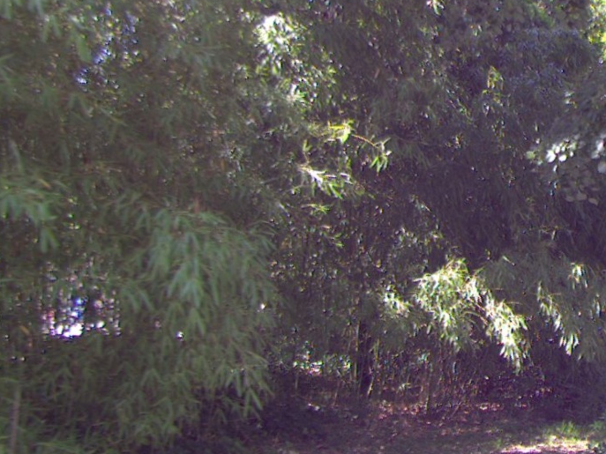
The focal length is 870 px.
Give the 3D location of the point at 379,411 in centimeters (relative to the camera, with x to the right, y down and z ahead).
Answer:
(84, 198, 976)

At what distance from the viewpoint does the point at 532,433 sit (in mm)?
8977

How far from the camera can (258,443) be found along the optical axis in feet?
25.0

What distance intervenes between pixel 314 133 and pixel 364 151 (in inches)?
20.2

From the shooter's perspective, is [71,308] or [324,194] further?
[324,194]

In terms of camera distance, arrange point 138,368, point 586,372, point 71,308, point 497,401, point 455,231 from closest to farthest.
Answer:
1. point 138,368
2. point 71,308
3. point 455,231
4. point 586,372
5. point 497,401

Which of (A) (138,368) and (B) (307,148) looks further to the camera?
(B) (307,148)

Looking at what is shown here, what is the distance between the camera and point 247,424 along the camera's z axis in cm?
796

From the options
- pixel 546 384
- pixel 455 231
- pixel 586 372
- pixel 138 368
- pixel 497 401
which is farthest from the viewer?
pixel 546 384

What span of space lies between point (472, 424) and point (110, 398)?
479 centimetres

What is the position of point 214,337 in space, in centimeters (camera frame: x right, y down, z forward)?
(-48, 60, 509)

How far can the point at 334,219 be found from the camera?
10373 mm

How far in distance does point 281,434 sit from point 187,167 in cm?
268

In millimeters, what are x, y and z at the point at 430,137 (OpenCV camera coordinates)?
(1524, -1035, 10560)

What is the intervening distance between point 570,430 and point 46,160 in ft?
20.2

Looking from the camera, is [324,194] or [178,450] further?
[324,194]

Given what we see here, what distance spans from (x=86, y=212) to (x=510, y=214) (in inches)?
227

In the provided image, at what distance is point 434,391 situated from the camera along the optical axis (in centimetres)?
1072

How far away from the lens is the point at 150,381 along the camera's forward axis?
533 centimetres

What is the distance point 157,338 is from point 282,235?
357cm

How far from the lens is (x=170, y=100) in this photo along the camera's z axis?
18.9 feet

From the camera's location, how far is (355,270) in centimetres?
957

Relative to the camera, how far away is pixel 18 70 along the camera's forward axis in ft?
17.9
